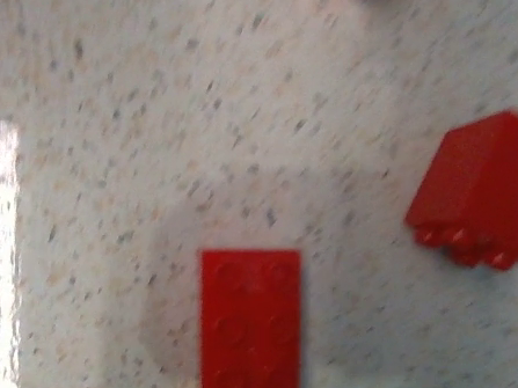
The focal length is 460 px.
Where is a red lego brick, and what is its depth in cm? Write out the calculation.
Pixel: (249, 319)
Opposite edges: (202, 349), (299, 349)
Apparent size = 299 − 202 = 97 px
Real size ≈ 3.1 cm
Distance from the camera = focal length × real size ÷ apparent size = 460 × 3.1 ÷ 97 = 14.7 cm
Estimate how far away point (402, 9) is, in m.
0.16
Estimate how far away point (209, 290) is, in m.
0.14
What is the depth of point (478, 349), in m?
0.17
